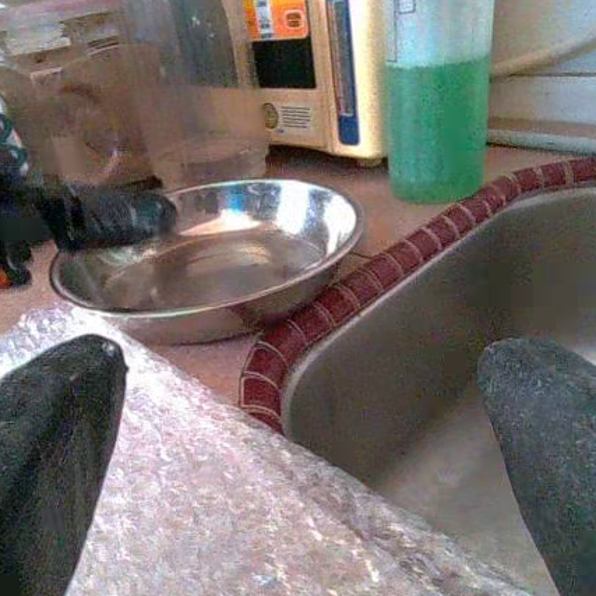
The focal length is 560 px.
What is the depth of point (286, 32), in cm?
37.6
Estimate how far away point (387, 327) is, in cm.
29.9
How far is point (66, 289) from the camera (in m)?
0.26
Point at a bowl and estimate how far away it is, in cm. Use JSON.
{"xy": [251, 251], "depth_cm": 33.4}
